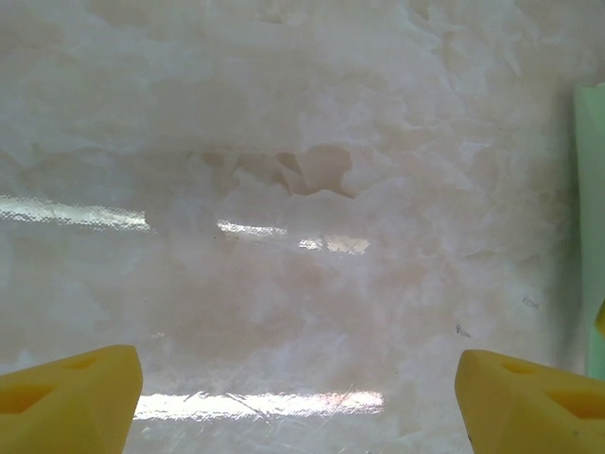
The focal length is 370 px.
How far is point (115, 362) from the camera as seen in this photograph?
8.2cm

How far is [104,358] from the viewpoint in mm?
82

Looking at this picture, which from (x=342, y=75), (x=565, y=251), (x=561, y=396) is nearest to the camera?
(x=561, y=396)

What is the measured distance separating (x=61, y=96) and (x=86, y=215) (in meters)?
0.052

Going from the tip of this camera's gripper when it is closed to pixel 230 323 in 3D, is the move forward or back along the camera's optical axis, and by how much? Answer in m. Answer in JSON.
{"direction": "forward", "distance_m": 0.088}

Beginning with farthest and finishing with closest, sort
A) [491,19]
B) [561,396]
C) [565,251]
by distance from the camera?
[565,251], [491,19], [561,396]

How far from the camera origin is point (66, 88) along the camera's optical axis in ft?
0.520

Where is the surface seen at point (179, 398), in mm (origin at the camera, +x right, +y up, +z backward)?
(-56, -80, -176)

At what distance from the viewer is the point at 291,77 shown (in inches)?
7.32

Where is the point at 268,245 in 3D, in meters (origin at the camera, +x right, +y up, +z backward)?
(-0.014, -0.008, -0.186)

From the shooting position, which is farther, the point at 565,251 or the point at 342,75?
the point at 565,251

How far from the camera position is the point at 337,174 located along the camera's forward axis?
195 millimetres

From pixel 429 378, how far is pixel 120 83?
0.223m

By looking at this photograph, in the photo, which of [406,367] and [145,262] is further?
[406,367]

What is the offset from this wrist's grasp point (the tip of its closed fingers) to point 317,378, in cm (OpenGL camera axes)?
(1.0, -4.4, -10.2)

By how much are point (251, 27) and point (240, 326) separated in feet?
0.479

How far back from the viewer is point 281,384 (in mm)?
190

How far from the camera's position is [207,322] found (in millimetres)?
179

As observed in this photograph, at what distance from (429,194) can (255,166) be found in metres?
0.100

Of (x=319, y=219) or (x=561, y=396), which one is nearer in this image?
(x=561, y=396)

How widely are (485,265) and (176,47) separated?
206mm

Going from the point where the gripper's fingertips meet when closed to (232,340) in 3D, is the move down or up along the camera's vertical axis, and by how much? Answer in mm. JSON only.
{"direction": "down", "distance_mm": 20}

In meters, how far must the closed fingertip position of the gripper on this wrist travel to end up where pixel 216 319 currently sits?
0.095

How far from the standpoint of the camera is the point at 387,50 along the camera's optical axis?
200 mm

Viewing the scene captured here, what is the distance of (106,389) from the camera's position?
7.9 cm

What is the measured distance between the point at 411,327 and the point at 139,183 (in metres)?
0.162

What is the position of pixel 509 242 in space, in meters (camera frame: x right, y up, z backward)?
(0.131, -0.008, -0.228)
